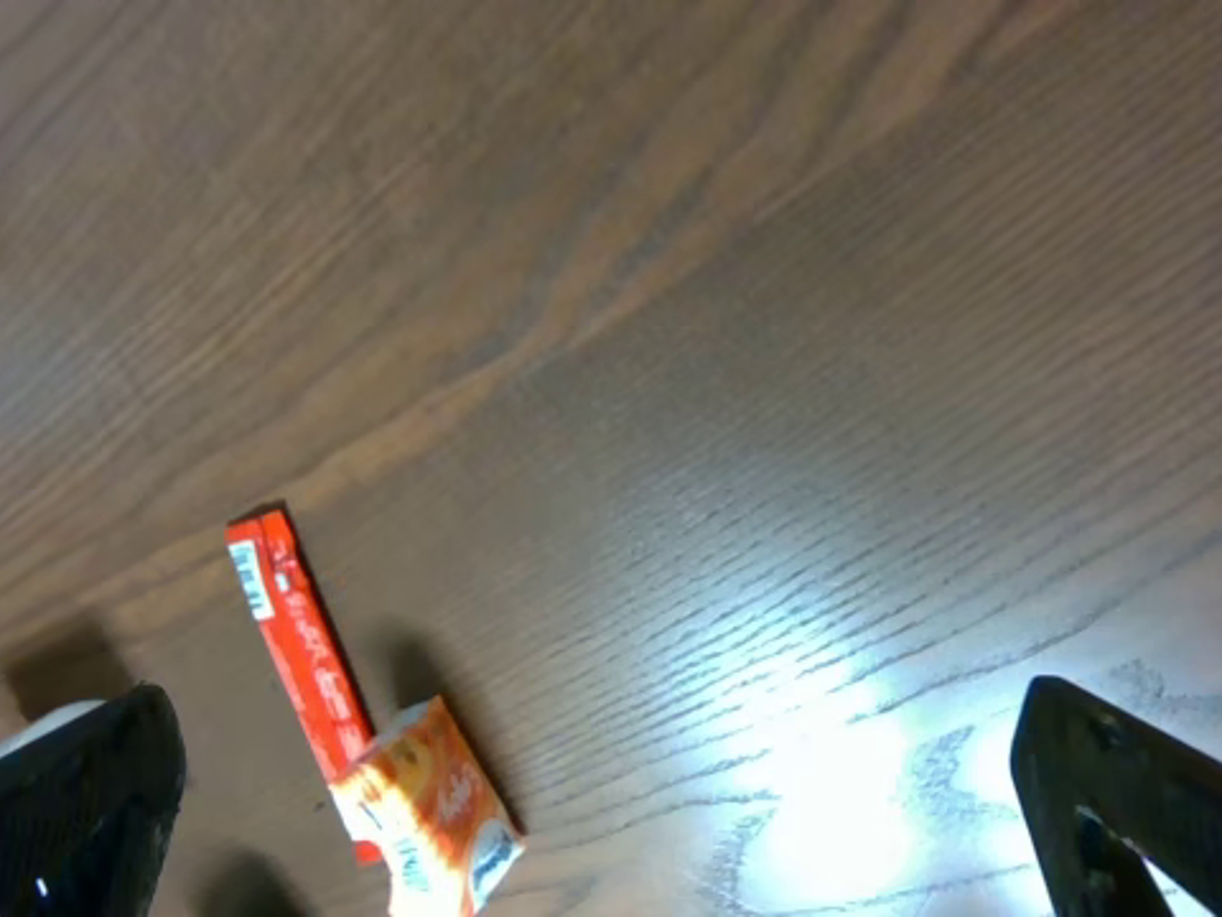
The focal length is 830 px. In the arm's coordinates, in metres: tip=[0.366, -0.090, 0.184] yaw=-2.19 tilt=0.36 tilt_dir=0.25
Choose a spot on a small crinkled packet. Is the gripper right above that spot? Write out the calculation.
Small crinkled packet: pixel (418, 801)
Where the gripper would land: (748, 450)
Error right in the image ~ -0.107 m
Error up in the image ~ -0.127 m
Image right, in the arm's axes = (cos(yaw), sin(yaw)) = (cos(-2.19), sin(-2.19)) = (-0.580, -0.814)
Image up, in the arm's axes = (-sin(yaw), cos(yaw)) = (0.814, -0.580)
Move = error right * image right + error up * image up = -0.107 * (-0.580, -0.814) + (-0.127) * (0.814, -0.580) = (-0.041, 0.161) m
Target = tip + move = (0.366, -0.090) + (-0.041, 0.161) = (0.325, 0.071) m
Length of the move = sqrt((-0.041)**2 + 0.161**2) = 0.166 m
Lined up (within 0.02 m)? 0.166 >= 0.02, so no
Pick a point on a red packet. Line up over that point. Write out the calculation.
Red packet: pixel (288, 610)
Where the gripper would land: (748, 450)
Error right in the image ~ -0.182 m
Error up in the image ~ -0.076 m
Image right, in the arm's axes = (cos(yaw), sin(yaw)) = (cos(-2.19), sin(-2.19)) = (-0.580, -0.814)
Image up, in the arm's axes = (-sin(yaw), cos(yaw)) = (0.814, -0.580)
Move = error right * image right + error up * image up = -0.182 * (-0.580, -0.814) + (-0.076) * (0.814, -0.580) = (0.044, 0.192) m
Target = tip + move = (0.366, -0.090) + (0.044, 0.192) = (0.410, 0.102) m
Length of the move = sqrt(0.044**2 + 0.192**2) = 0.197 m
Lined up before moving (within 0.02 m)? 0.197 >= 0.02, so no
